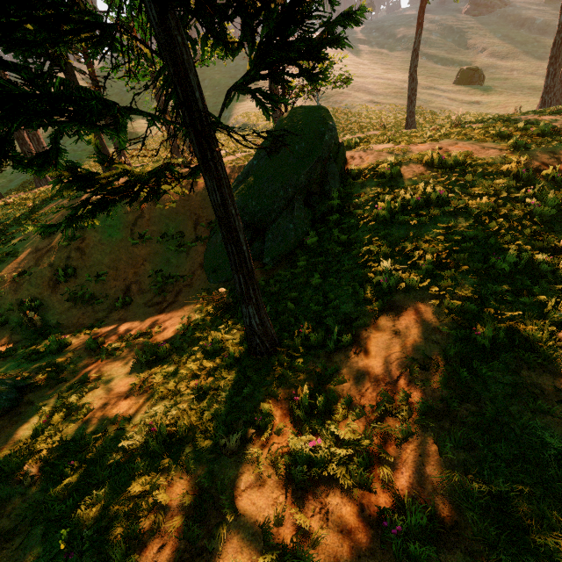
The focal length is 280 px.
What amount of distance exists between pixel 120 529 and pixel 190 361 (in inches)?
126

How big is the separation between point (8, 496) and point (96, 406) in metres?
1.68

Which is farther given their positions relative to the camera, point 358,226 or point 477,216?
point 358,226

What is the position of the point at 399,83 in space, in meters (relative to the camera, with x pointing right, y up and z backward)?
(17.70, 29.33, -41.81)

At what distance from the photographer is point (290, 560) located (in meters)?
2.77

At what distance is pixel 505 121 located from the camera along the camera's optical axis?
40.4 ft

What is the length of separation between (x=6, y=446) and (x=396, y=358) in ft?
22.3

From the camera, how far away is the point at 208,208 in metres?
10.9

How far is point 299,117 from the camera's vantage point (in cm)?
940

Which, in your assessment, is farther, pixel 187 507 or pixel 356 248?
pixel 356 248

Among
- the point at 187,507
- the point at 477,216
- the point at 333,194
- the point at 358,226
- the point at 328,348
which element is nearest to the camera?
the point at 187,507

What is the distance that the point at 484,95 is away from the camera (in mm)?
36500

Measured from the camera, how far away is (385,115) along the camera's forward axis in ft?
95.9

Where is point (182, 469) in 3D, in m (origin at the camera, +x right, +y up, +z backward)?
(-1.39, -2.64, -3.94)

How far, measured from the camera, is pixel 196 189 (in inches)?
445

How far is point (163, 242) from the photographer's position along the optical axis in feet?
35.1

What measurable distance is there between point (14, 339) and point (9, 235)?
22.7ft

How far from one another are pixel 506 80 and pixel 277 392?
7178 centimetres

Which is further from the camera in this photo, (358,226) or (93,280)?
(93,280)

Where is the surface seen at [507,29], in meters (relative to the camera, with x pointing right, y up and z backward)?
(53.11, 59.09, -66.00)

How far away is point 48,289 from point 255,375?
908 centimetres

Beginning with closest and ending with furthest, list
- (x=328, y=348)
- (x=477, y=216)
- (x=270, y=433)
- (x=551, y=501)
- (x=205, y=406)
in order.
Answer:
(x=551, y=501)
(x=270, y=433)
(x=205, y=406)
(x=328, y=348)
(x=477, y=216)

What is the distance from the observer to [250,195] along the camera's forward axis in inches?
364
